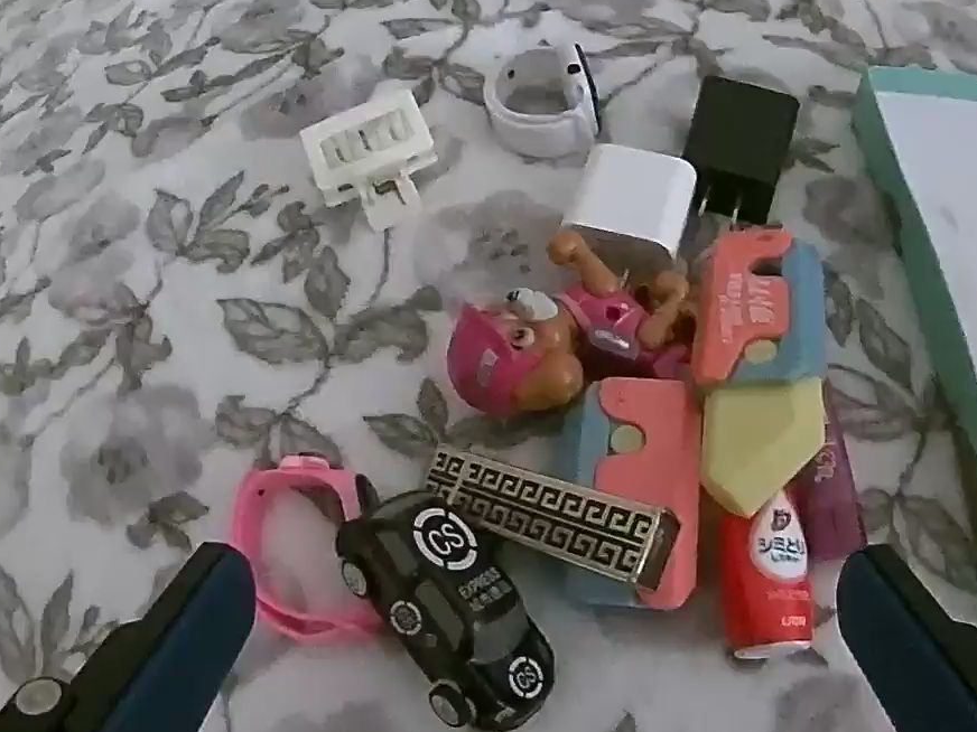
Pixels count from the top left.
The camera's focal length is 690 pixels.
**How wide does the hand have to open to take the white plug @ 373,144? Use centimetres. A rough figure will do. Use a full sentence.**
The real width of the white plug @ 373,144 is roughly 5 cm.

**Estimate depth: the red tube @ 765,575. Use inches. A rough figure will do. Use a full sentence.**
The red tube @ 765,575 is at a depth of 7 in.

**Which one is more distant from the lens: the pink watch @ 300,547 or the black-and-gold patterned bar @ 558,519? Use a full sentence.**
Of the pink watch @ 300,547 and the black-and-gold patterned bar @ 558,519, the one with the larger depth is the pink watch.

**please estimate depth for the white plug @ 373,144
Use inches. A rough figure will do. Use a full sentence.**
The white plug @ 373,144 has a depth from the camera of 11 in.

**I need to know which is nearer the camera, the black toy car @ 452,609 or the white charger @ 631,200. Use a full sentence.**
For the black toy car @ 452,609 versus the white charger @ 631,200, closer to the camera is the black toy car.

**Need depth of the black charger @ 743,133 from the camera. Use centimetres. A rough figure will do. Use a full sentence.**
Relative to the camera, the black charger @ 743,133 sits at a depth of 25 cm.

